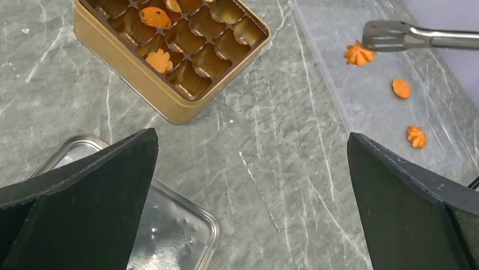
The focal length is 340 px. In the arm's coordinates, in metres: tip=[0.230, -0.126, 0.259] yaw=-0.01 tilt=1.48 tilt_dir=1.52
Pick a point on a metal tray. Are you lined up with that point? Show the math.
Metal tray: at (177, 235)
Spot straight below the gripper: (146, 240)
Gap right in the picture ≈ 0.030 m
Gap up in the picture ≈ 0.007 m
Picture right, in the arm's axes = (cos(yaw), sin(yaw)) = (cos(-0.01), sin(-0.01)) = (1.000, -0.010)
Picture up, in the arm's axes = (-sin(yaw), cos(yaw)) = (0.010, 1.000)
Move = gap right × picture right + gap up × picture up = 0.030 × (1.000, -0.010) + 0.007 × (0.010, 1.000) = (0.030, 0.007) m
Goal = tip + move = (0.230, -0.126) + (0.030, 0.007) = (0.260, -0.119) m
Distance to move = √(0.030² + 0.007²) = 0.031 m
Lined up (within 0.02 m)? 0.031 ≥ 0.02, so no
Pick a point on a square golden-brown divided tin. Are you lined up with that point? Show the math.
Square golden-brown divided tin: at (215, 35)
Spot straight below the gripper: (146, 240)
Gap right in the picture ≈ 0.030 m
Gap up in the picture ≈ 0.251 m
Picture right, in the arm's axes = (cos(yaw), sin(yaw)) = (cos(-0.01), sin(-0.01)) = (1.000, -0.010)
Picture up, in the arm's axes = (-sin(yaw), cos(yaw)) = (0.010, 1.000)
Move = gap right × picture right + gap up × picture up = 0.030 × (1.000, -0.010) + 0.251 × (0.010, 1.000) = (0.033, 0.251) m
Goal = tip + move = (0.230, -0.126) + (0.033, 0.251) = (0.263, 0.125) m
Distance to move = √(0.033² + 0.251²) = 0.253 m
Lined up (within 0.02 m)? 0.253 ≥ 0.02, so no
